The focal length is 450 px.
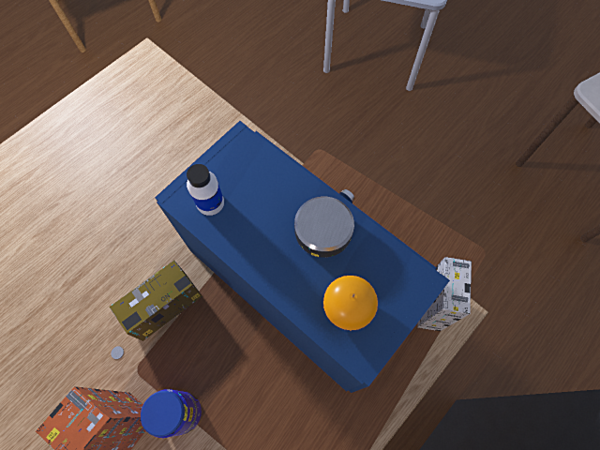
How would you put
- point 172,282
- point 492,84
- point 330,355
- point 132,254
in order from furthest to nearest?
point 492,84 > point 132,254 > point 172,282 > point 330,355

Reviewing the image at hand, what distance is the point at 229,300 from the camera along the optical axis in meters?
0.859

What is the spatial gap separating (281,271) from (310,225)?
0.079 meters

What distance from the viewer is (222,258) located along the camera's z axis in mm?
652

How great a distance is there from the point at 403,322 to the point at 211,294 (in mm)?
399

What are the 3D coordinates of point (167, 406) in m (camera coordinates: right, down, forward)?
(-0.198, 0.271, 0.670)

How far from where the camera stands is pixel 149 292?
78.0 cm

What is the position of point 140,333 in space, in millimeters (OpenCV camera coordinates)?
(-281, 191, 790)

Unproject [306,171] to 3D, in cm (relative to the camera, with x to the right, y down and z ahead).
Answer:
(1.0, -8.7, 72.8)

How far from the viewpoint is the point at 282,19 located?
2160mm

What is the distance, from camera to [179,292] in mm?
779

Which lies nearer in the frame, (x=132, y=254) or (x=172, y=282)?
(x=172, y=282)

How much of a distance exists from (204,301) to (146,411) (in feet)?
0.775

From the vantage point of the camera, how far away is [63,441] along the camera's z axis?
57.7 cm

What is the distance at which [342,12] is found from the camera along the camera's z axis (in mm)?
2175

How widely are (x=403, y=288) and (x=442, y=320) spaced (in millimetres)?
165

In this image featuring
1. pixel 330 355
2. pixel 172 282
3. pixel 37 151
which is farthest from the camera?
pixel 37 151

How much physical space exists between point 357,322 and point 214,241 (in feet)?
0.796

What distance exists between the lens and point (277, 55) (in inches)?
81.64

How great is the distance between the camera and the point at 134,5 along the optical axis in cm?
219.8

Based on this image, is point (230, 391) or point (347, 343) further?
point (230, 391)

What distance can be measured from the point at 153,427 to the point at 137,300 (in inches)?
8.43
